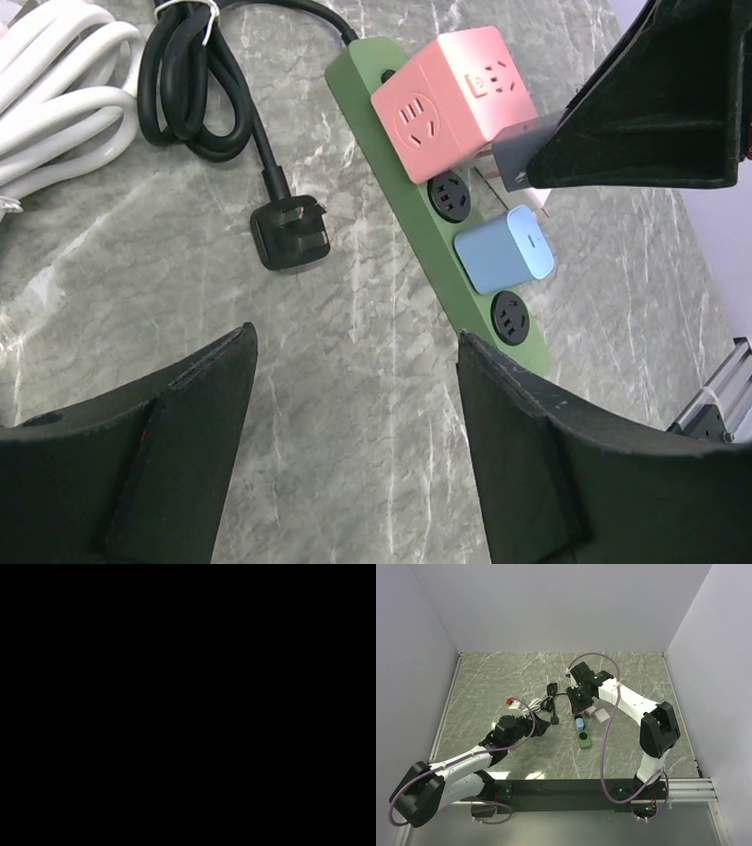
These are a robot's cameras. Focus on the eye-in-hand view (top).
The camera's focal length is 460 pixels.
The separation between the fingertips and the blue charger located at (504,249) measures 5.6 inches.
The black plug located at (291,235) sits 4.0 inches from the gripper's fingertips.
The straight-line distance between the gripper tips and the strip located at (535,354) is 7.9 inches.
